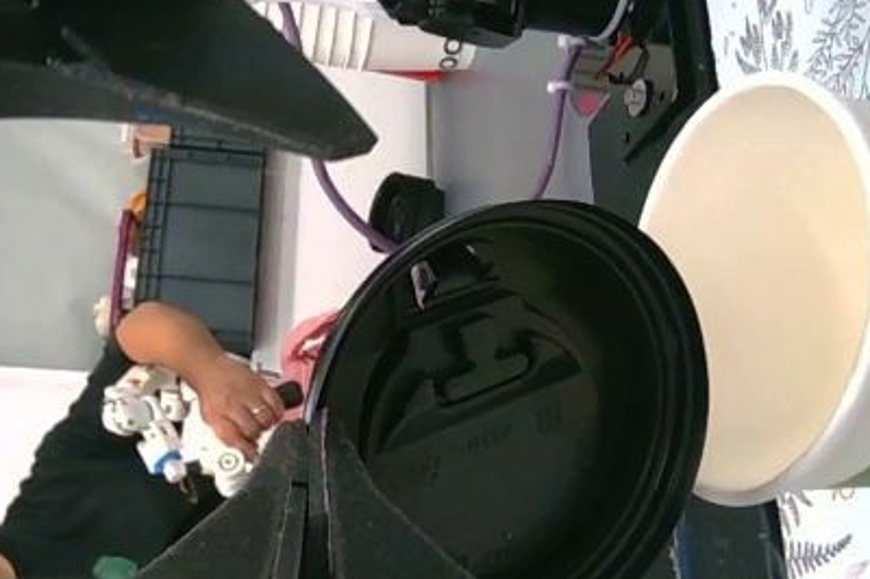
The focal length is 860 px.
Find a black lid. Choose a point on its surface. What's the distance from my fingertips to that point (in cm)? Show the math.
Where the fingertips would meet: at (312, 435), depth ≈ 14.9 cm
Black lid: at (525, 408), depth ≈ 16.7 cm
Ahead = object depth − fingertip depth = 16.7 − 14.9 = 1.8 cm
Right of the fingertips ≈ 4.1 cm
Down from the fingertips ≈ -0.3 cm
Distance = √(ahead² + right² + down²) = √(1.8² + 4.1² + (-0.3)²) = 4.5 cm
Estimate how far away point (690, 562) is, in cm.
38.5
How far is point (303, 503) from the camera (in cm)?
10.3
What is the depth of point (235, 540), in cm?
9.1
